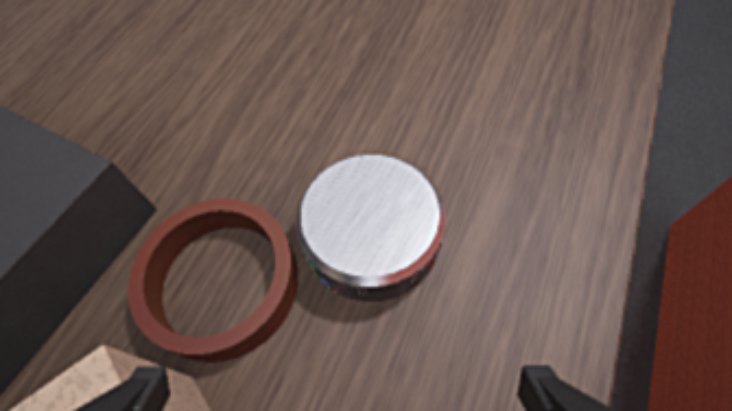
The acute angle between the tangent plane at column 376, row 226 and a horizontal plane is 0 deg.
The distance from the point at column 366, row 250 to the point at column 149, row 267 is 12.8 cm.
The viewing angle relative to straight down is 30 deg.
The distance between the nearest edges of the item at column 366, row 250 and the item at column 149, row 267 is 0.6 cm.
